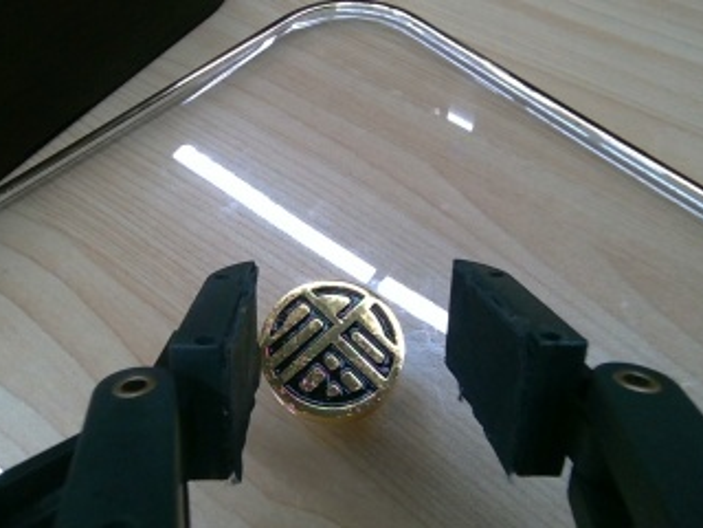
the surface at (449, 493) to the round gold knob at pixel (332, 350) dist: 5.1 cm
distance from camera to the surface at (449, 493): 12.0 cm
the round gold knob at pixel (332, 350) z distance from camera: 10.3 cm
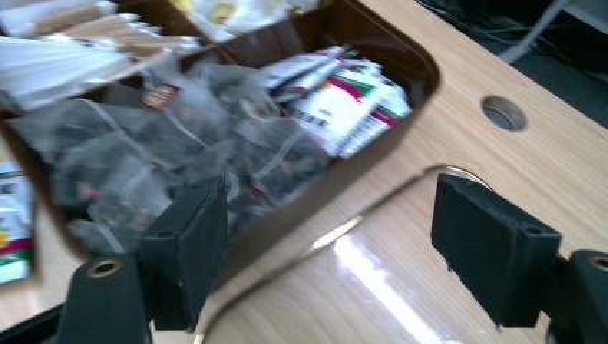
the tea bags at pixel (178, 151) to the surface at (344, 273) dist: 12.5 cm
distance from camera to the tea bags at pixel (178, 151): 16.4 cm
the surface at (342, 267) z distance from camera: 20.2 cm
